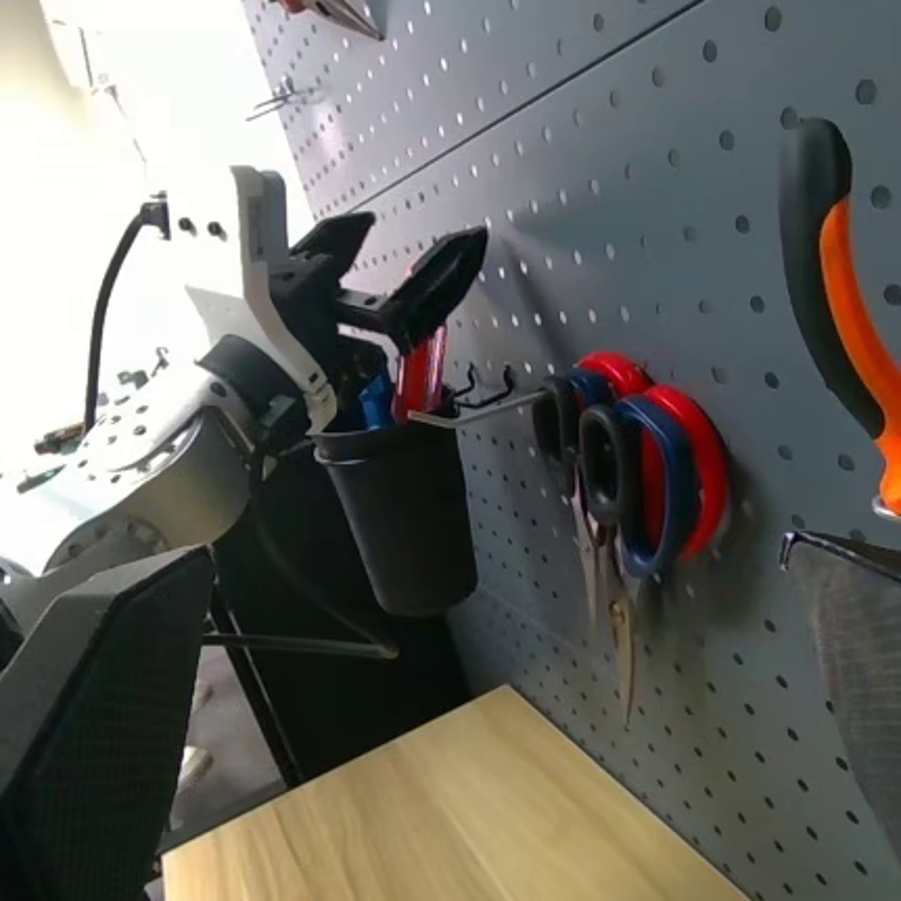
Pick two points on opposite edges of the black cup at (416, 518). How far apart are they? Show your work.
Physical span ≈ 6.1 cm
Opposite edges: (352, 528), (468, 511)
Span in the image = √((468 - 352)² + (528 - 511)²) = 117 px
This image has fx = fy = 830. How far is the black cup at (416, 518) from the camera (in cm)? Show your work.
Distance = focal length · physical span / span in the image = 830 · 6.1 / 117 = 43.3 cm
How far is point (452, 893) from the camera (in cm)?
46.1
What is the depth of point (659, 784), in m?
0.447
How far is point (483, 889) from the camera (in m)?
0.455
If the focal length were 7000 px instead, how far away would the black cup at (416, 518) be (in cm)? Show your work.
Distance = focal length · physical span / span in the image = 7000 · 6.1 / 117 = 365.0 cm
